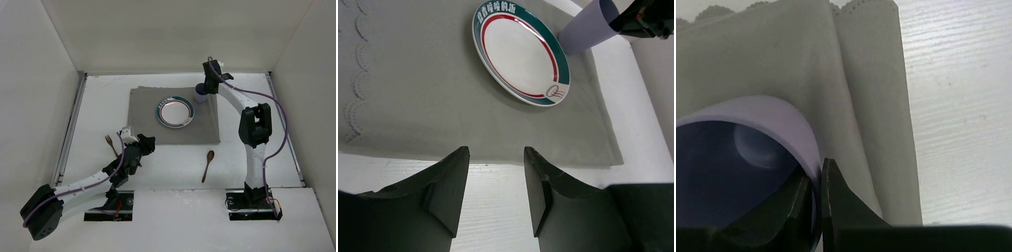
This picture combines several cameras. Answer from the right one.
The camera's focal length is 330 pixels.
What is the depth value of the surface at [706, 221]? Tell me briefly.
It's roughly 6.0 in from the lens.
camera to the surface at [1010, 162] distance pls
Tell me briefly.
9.5 in.
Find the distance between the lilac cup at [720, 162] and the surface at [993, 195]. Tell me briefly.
Straight line: 7.5 in.
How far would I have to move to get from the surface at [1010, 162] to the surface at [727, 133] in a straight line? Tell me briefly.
I get 7.7 in.
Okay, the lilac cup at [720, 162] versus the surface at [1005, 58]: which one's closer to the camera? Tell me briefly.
I'd say the lilac cup at [720, 162].
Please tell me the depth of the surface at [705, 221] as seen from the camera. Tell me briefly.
About 6.0 in from the camera.
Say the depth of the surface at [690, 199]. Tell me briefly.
Roughly 6.0 in.
